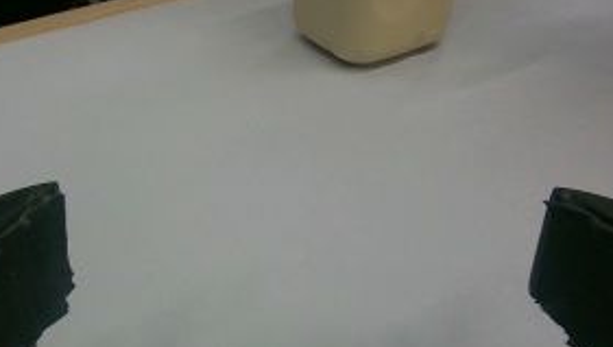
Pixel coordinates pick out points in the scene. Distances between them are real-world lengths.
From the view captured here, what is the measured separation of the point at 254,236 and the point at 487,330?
92mm

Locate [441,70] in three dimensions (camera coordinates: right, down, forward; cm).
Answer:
(8.1, -6.2, 29.9)

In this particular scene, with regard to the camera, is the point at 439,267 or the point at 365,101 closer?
the point at 439,267

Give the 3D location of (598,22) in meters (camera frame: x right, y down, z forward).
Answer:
(0.197, -0.102, 0.346)

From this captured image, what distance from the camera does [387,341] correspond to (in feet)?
0.528

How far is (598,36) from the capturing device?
0.331 metres

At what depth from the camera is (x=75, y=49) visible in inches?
13.19

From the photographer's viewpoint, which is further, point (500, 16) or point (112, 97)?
point (500, 16)

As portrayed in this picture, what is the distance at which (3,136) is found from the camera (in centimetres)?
25.2

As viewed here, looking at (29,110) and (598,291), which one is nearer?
(598,291)

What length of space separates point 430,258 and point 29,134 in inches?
8.75

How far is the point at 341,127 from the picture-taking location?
0.255 meters

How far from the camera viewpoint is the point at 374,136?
0.248 m

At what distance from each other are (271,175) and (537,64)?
186mm

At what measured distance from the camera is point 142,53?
0.326 meters

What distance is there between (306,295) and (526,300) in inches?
3.04

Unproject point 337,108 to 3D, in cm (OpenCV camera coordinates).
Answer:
(1.6, -3.6, 26.9)

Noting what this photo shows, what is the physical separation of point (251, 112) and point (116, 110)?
0.267 feet

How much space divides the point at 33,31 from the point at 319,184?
335 millimetres

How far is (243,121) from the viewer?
0.260m

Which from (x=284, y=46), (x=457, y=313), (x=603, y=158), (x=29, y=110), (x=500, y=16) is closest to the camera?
(x=457, y=313)

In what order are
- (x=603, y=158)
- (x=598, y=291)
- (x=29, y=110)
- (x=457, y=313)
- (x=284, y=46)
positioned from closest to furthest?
(x=598, y=291) < (x=457, y=313) < (x=603, y=158) < (x=29, y=110) < (x=284, y=46)

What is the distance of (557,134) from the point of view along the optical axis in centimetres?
24.9
